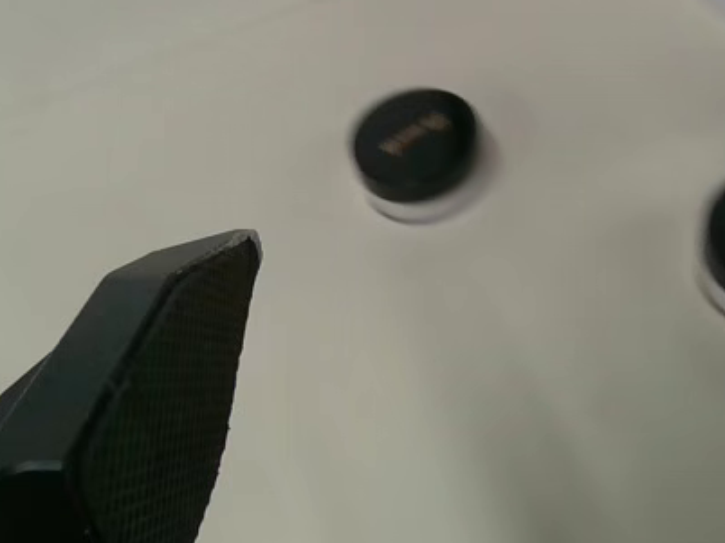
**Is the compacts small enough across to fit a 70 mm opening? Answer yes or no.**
yes

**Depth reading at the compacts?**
approximately 281 mm

